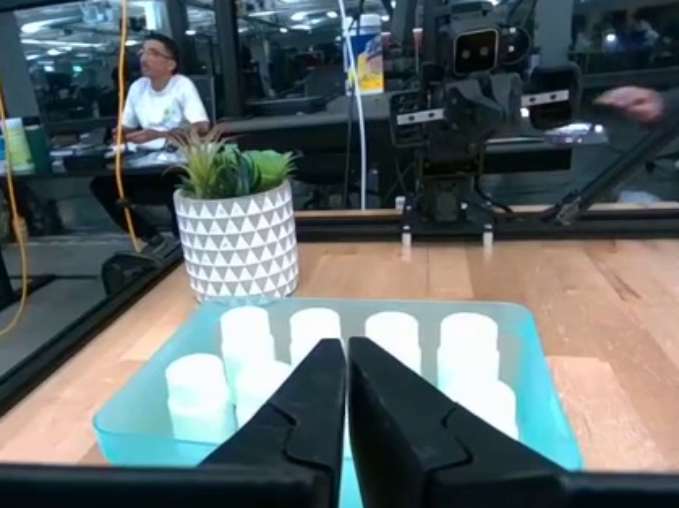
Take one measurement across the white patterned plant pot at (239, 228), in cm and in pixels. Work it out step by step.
Actual size ≈ 12.1 cm
Edge pixels: (183, 248), (295, 238)
Size in the image = √((295 - 183)² + (248 - 238)²) = 112 px
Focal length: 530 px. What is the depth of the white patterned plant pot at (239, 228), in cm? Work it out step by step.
Depth = focal length × actual size / size in the image = 530 × 12.1 / 112 = 57.3 cm
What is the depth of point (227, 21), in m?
1.09
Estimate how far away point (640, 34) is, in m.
2.77
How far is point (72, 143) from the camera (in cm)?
233.8
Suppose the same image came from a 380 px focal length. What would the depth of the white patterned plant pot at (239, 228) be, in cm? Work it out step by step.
Depth = focal length × actual size / size in the image = 380 × 12.1 / 112 = 41.1 cm
